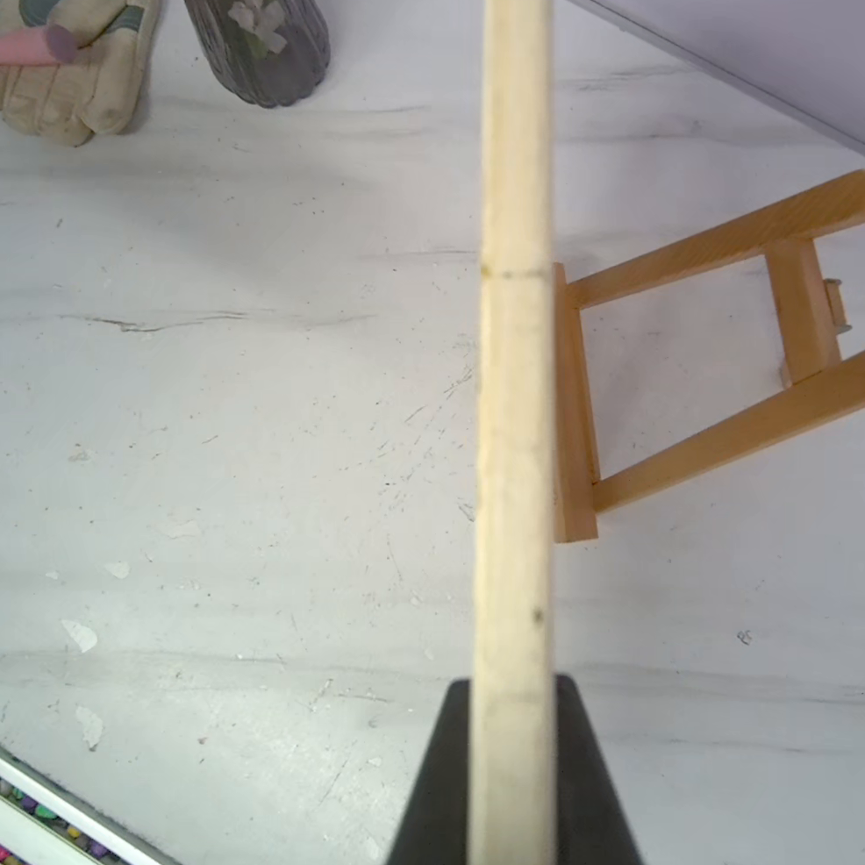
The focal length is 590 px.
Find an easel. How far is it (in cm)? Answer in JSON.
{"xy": [828, 384], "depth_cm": 25.9}
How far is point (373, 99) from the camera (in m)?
0.523
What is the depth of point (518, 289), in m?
0.067
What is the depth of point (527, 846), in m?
0.060
